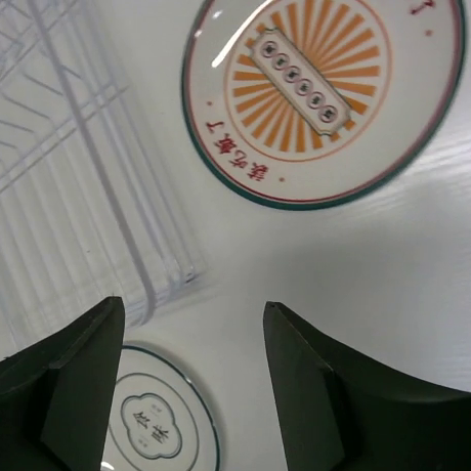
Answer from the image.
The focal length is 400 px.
Query: Work out how far left or right the dish rack near [9, 145] is from the claw.
Result: I'd say 215 millimeters left.
Query: If we only count the gripper's forward direction, how far is the dish rack near [9, 145] from the fingertips?
Result: About 322 millimeters.
